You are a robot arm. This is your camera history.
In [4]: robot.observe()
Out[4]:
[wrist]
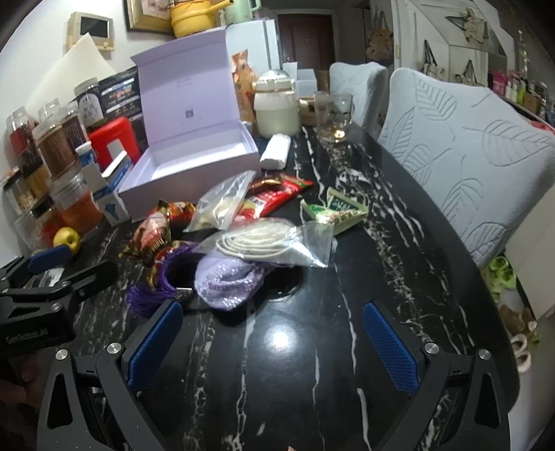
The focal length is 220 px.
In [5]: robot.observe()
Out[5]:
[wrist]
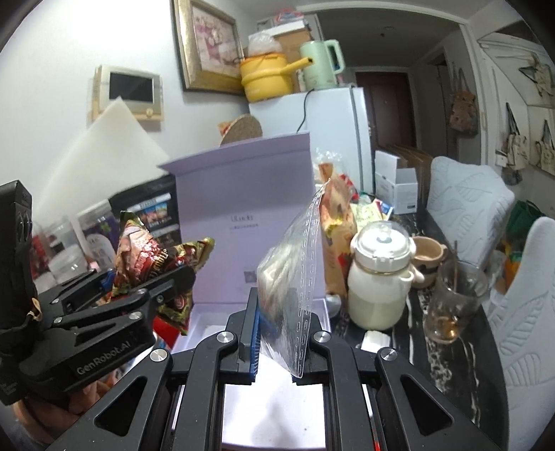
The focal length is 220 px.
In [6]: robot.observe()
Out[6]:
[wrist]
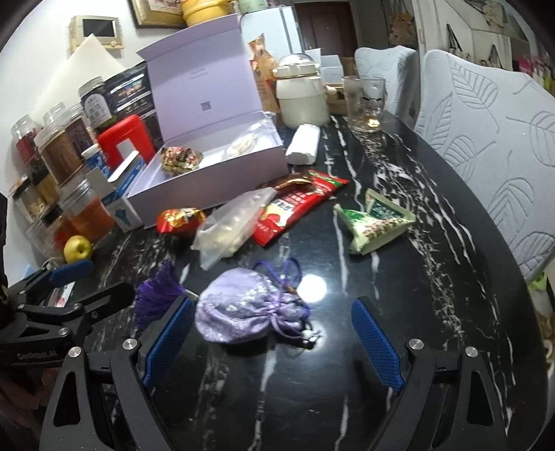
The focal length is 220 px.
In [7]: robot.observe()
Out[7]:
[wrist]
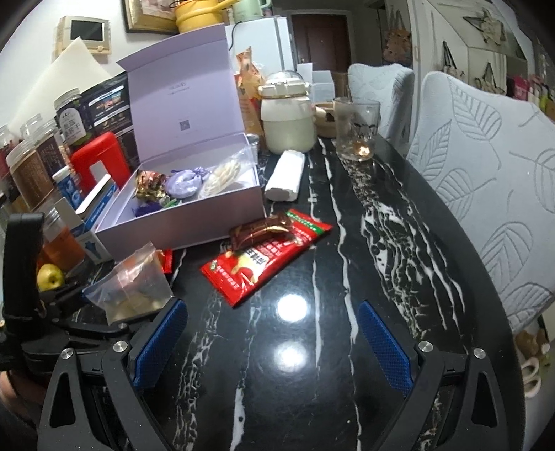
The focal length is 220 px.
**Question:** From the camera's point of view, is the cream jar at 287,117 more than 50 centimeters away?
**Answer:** No.

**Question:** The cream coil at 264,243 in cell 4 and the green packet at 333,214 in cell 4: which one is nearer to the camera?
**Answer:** cream coil

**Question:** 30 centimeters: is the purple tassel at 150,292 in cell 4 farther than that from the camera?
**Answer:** No.

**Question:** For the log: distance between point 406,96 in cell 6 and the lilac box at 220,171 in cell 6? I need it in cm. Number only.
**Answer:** 54.5

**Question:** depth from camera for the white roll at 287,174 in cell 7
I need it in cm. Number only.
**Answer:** 31.4

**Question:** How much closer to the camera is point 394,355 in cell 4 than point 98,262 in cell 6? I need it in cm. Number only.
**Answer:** 18.8

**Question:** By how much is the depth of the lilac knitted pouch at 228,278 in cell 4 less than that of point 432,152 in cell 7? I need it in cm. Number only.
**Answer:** 15.4

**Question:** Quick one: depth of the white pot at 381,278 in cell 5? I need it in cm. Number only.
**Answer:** 25.3

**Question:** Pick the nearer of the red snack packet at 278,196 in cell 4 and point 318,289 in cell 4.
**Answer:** point 318,289 in cell 4

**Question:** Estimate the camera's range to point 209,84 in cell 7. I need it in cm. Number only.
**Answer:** 34.8

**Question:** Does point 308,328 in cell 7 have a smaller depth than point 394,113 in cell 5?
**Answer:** Yes.

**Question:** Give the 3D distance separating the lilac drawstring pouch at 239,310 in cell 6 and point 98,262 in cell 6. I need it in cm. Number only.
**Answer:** 28.1

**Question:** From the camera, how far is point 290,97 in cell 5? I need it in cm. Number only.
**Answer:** 82.5

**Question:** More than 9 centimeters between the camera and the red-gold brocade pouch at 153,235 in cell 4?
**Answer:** Yes.

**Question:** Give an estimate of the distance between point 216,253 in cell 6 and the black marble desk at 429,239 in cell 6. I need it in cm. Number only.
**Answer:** 20.8

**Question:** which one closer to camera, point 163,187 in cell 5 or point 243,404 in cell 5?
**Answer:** point 243,404 in cell 5

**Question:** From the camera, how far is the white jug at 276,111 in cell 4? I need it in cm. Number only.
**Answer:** 42.5

